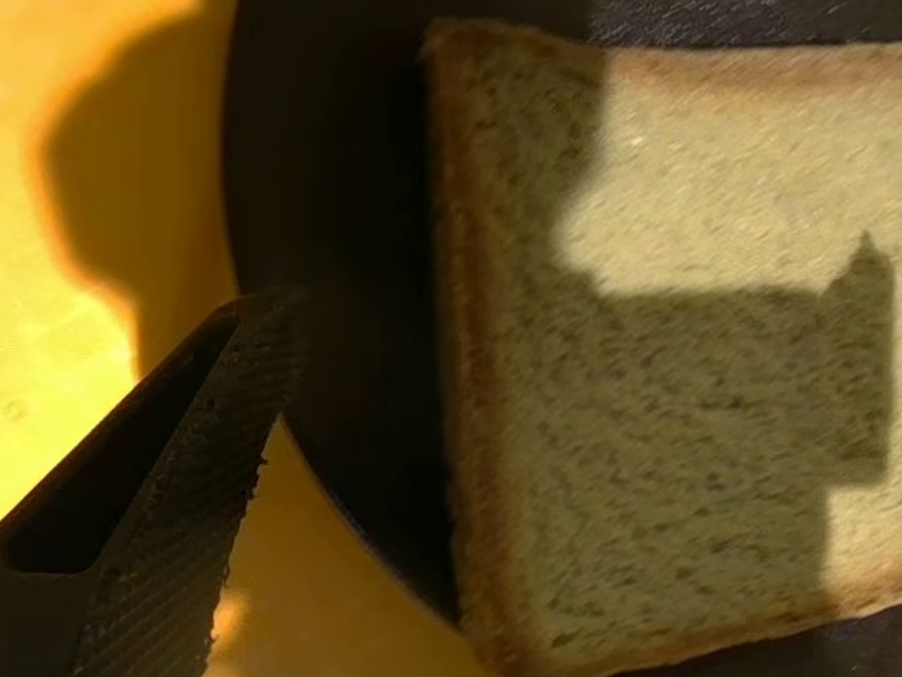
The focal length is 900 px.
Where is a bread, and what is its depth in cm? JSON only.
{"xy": [746, 224], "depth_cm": 15.3}
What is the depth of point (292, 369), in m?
0.118
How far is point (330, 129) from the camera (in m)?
0.135
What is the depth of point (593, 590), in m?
0.152
